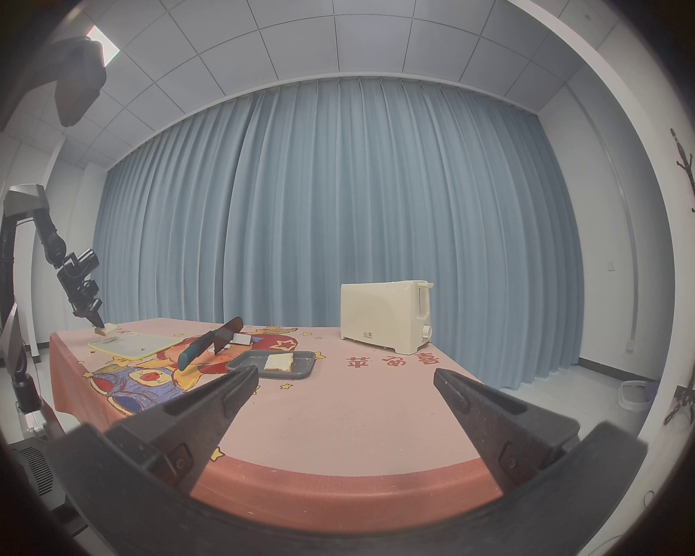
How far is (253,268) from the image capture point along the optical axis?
1.223 meters

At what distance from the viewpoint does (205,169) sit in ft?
4.281

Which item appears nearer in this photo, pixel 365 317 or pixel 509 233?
pixel 365 317

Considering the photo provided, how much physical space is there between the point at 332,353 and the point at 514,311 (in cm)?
146.4

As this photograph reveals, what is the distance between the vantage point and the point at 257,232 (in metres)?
1.237

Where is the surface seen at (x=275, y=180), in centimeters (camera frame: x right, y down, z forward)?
(-52.9, -73.2, 128.0)

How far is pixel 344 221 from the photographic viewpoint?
1.209 m

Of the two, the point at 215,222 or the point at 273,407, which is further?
the point at 215,222

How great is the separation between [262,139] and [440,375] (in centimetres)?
186.3

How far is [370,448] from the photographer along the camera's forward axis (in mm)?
140

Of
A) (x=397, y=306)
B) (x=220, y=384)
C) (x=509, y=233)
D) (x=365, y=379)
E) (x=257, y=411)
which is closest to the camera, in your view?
(x=220, y=384)

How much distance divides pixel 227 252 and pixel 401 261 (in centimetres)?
119.7

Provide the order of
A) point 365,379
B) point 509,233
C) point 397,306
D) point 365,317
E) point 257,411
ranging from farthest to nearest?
point 509,233 → point 365,317 → point 397,306 → point 365,379 → point 257,411

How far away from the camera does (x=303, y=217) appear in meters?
1.225

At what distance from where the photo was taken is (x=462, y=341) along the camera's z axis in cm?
113.9

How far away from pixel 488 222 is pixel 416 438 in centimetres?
151.8

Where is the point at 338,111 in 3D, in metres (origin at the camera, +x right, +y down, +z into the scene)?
(-0.058, -1.385, 1.261)

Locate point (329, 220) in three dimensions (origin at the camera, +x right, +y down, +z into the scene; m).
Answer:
(-0.108, -0.380, 1.220)

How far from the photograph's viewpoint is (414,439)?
0.145m

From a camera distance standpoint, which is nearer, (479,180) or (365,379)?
(365,379)

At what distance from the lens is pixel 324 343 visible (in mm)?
493

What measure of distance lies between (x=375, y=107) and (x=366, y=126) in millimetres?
293

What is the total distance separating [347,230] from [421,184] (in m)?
0.632
